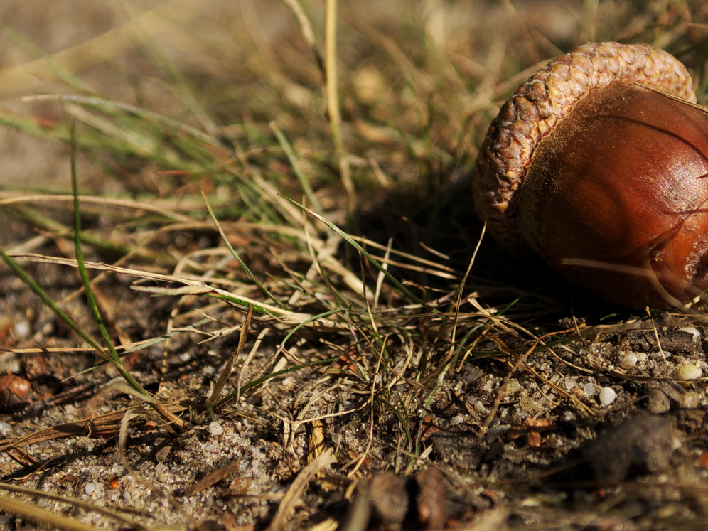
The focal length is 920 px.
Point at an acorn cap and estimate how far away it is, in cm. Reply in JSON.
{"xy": [547, 115], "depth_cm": 8.0}
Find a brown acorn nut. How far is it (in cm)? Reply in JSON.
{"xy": [613, 178], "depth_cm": 7.6}
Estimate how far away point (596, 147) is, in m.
0.077
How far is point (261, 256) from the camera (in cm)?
9.6
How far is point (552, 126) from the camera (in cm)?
8.1
